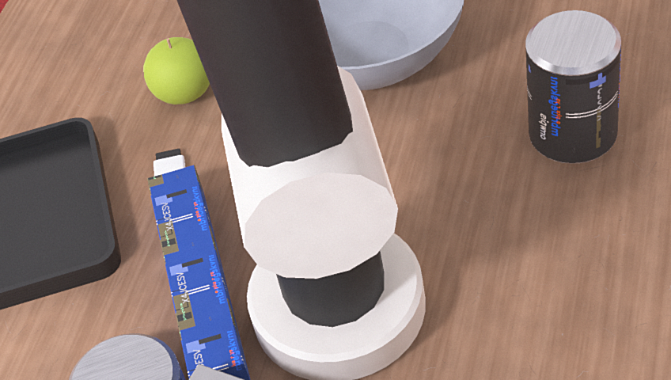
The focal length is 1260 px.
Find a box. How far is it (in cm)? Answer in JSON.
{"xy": [196, 274], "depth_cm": 97.9}
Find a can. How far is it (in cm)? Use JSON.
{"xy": [573, 85], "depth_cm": 97.7}
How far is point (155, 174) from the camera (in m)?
1.099
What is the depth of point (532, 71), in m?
0.994
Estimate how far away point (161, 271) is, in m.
1.035
